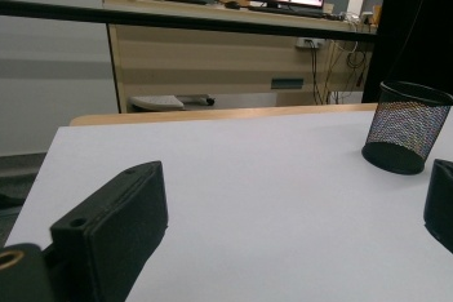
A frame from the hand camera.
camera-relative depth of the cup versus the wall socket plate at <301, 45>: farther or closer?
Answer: closer
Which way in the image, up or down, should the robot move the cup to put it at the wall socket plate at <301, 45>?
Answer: up
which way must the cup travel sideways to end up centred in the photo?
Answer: left
